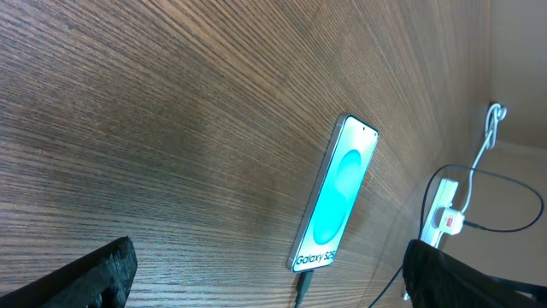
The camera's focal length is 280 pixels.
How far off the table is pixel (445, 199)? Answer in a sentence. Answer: Its height is 1.8 cm.
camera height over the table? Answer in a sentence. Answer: The camera is at 12.8 cm.
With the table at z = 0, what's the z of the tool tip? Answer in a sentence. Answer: The drop is 7.3 cm.
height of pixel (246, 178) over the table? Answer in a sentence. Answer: It's 0.0 cm up.
